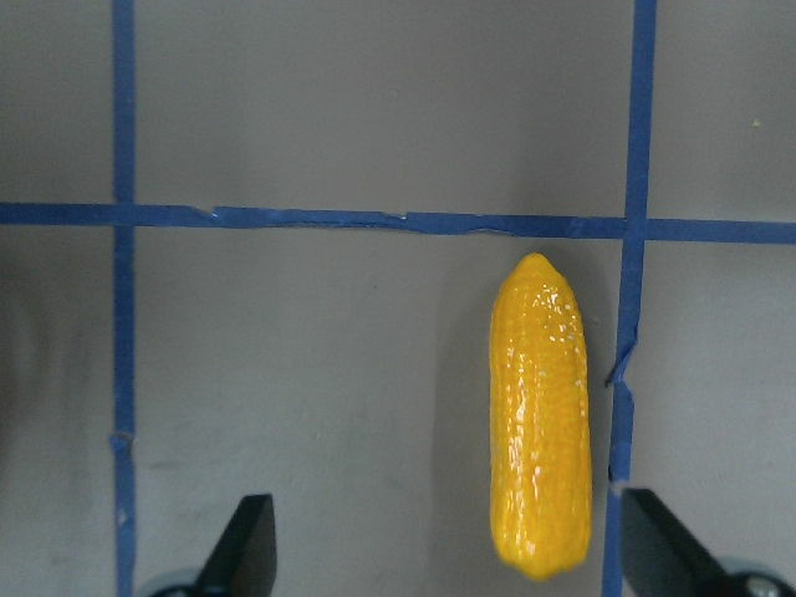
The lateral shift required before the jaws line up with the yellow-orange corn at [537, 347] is 4.4 centimeters right.
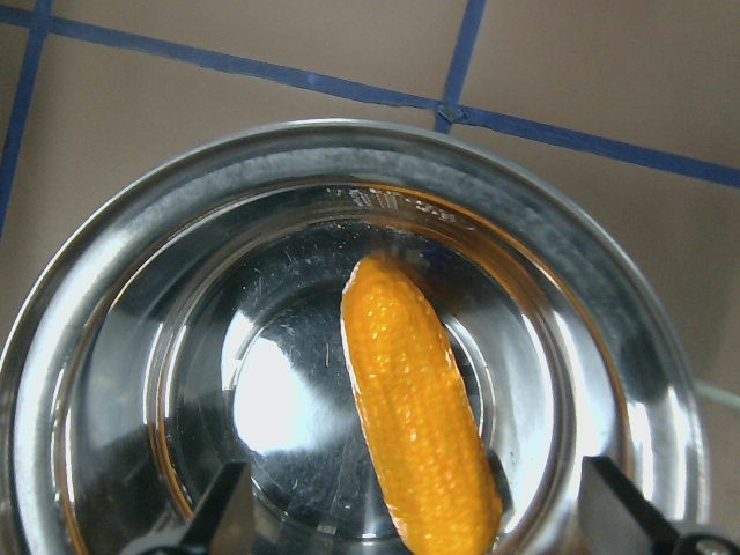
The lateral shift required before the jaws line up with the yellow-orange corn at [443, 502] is 1.8 centimeters right.
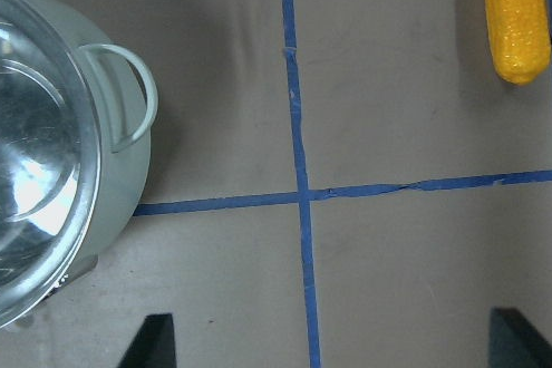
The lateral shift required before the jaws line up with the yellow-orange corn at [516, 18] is 17.4 centimeters right.
